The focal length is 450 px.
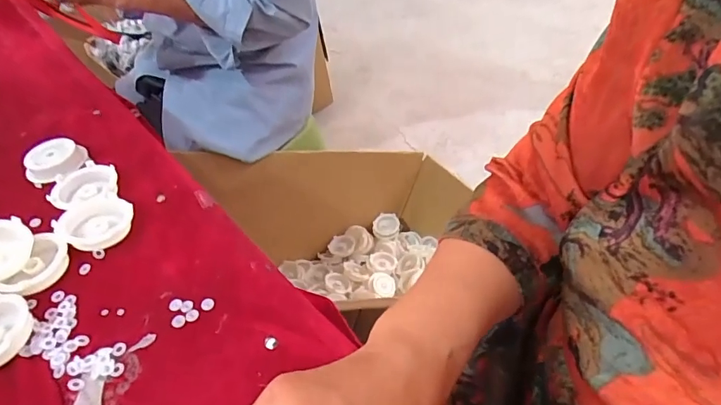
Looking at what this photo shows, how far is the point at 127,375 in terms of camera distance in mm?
304

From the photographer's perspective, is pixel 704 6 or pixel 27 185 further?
pixel 27 185

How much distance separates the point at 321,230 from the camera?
3.204 ft

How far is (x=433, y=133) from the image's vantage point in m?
1.545

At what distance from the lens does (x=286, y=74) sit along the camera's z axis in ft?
2.578

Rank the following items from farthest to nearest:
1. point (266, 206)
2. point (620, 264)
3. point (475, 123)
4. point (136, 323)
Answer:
point (475, 123), point (266, 206), point (136, 323), point (620, 264)

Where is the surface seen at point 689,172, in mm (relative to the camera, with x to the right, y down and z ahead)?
(133, -12, 182)

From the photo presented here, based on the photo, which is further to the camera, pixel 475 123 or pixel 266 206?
pixel 475 123

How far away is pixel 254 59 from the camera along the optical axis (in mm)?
741

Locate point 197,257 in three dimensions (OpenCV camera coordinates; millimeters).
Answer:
(-135, 46, 374)

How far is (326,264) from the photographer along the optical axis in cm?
96.4

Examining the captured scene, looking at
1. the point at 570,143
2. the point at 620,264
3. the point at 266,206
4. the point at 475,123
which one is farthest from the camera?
the point at 475,123

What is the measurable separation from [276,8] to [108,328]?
491mm

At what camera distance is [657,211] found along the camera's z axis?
21.4 cm

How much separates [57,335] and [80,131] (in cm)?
28.1

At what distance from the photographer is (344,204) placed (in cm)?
96.4

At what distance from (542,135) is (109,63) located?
4.957 feet

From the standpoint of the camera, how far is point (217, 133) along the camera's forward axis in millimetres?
778

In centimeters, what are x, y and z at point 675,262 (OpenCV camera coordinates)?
(14.1, 2.7, 20.1)

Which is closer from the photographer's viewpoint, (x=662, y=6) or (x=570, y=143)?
(x=662, y=6)

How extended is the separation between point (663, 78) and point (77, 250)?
428 mm

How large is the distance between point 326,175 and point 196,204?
494mm

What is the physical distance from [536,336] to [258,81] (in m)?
0.600
